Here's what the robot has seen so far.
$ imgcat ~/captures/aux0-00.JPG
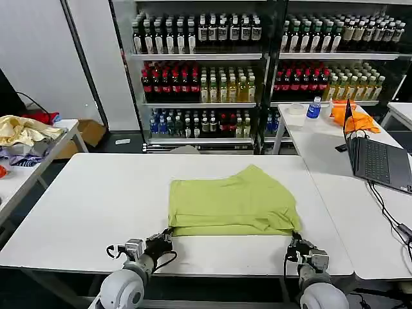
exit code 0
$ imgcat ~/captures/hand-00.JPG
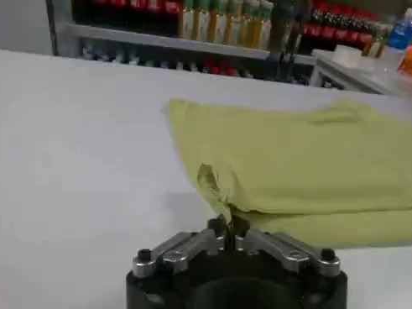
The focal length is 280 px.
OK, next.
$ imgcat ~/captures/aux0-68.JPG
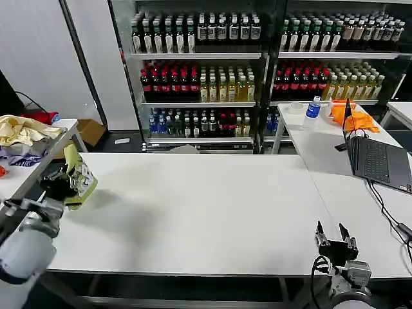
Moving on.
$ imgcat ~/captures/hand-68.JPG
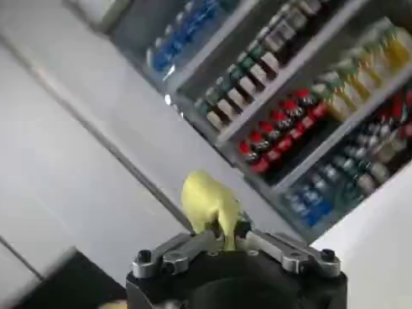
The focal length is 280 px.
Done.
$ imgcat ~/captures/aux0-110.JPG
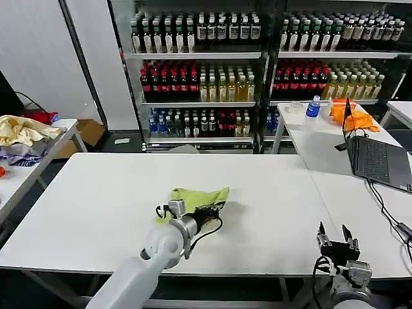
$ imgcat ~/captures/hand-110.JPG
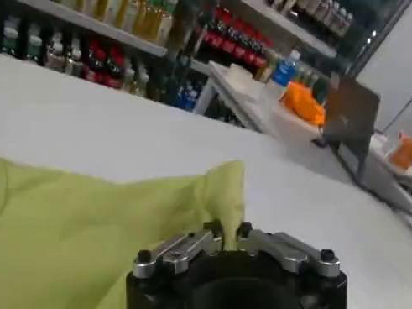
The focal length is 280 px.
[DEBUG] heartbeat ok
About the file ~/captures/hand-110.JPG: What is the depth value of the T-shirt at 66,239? 0.23 metres.
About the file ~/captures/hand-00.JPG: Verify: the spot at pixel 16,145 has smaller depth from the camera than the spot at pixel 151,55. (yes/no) Yes.
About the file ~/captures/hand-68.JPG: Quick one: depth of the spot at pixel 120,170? 2.04 metres.
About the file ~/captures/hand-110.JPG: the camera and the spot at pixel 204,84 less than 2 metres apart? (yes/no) Yes.
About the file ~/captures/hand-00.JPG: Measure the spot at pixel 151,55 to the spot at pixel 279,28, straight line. 0.59 metres.
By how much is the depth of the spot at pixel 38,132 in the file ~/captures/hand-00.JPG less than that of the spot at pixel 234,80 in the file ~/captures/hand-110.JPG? 0.81 metres.
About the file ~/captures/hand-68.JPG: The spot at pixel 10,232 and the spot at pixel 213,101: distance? 1.96 metres.
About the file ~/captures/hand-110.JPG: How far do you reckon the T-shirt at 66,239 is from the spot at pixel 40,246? 0.02 metres.
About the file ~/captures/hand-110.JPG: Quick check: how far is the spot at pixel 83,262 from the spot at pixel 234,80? 0.98 metres.
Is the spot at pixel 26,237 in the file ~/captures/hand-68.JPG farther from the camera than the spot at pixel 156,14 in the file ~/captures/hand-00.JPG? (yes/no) Yes.
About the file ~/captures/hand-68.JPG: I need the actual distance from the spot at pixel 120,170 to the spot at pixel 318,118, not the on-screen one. 1.41 metres.
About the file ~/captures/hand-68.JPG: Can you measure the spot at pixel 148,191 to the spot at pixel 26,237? 1.05 metres.
